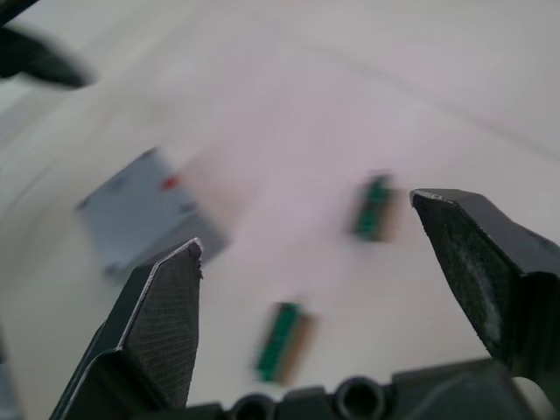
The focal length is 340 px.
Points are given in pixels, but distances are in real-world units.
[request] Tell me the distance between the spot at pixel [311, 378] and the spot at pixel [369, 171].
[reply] 141 mm
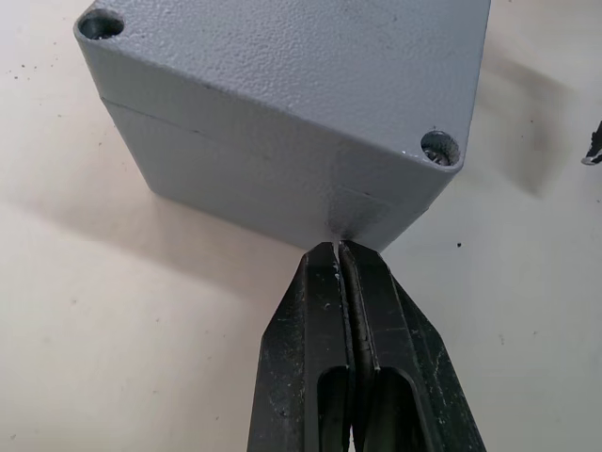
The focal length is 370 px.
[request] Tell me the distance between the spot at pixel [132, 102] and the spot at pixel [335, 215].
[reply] 49 mm
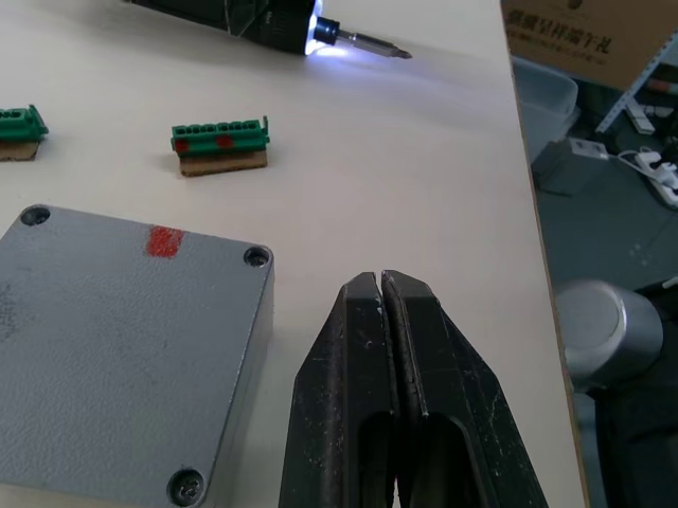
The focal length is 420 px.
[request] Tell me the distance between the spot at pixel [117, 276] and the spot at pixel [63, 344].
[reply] 21 mm
